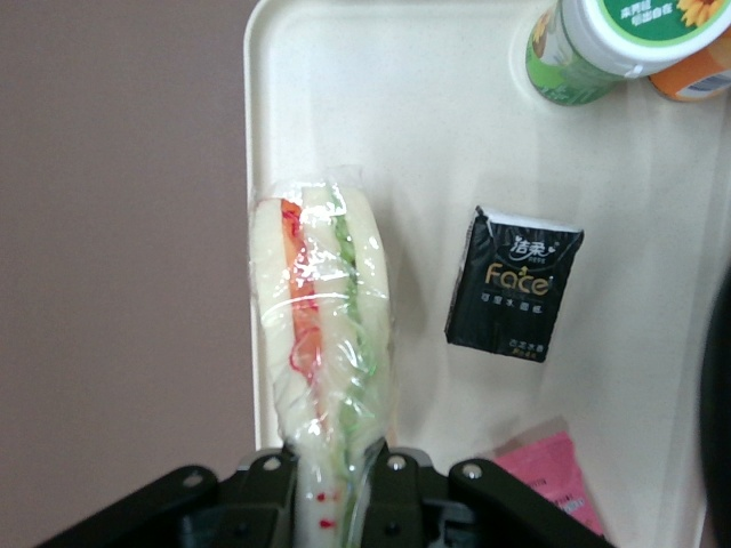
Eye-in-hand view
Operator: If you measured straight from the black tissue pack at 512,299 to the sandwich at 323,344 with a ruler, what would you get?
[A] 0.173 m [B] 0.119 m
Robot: B
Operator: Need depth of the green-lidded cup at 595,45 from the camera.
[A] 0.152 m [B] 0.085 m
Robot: A
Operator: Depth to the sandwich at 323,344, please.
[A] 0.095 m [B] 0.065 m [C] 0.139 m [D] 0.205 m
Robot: C
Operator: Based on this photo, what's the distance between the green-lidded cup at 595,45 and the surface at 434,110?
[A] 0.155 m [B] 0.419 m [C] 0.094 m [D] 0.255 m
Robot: C
